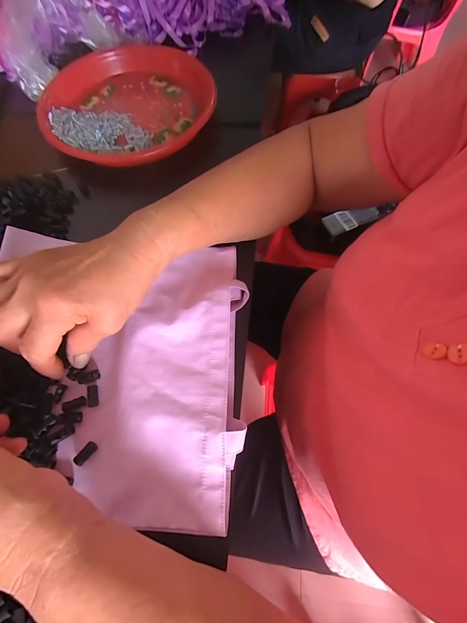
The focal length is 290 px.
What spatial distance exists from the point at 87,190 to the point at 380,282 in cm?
37.0

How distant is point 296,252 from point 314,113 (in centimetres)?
83.1

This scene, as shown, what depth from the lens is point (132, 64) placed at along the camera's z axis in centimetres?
45.0

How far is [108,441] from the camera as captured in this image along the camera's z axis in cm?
24.2

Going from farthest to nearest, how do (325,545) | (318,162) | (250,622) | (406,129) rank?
(325,545), (318,162), (406,129), (250,622)

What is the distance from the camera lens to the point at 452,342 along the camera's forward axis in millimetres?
175

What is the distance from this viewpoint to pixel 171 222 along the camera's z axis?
0.786 feet

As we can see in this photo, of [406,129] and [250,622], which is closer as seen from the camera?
[250,622]

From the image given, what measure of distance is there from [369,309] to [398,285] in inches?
1.15

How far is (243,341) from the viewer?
11.42 inches

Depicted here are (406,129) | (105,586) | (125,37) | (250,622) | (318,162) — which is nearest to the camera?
(105,586)

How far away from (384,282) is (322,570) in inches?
15.56

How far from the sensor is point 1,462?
15.6cm

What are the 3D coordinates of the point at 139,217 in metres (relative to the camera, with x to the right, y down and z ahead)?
(-0.076, -0.076, 0.237)

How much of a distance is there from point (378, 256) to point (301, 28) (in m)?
1.005

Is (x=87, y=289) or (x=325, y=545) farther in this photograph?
(x=325, y=545)

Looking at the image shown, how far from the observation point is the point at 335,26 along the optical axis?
33.07 inches

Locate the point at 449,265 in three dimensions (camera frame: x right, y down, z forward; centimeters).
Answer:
(13.2, -2.8, 18.1)

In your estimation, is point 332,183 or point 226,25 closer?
point 332,183

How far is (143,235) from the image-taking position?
0.229 metres

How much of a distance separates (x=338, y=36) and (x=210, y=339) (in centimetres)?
106.3

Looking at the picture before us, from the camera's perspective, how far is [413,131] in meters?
0.211

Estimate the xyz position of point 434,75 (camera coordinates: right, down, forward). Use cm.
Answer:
(13.5, -15.8, 20.0)
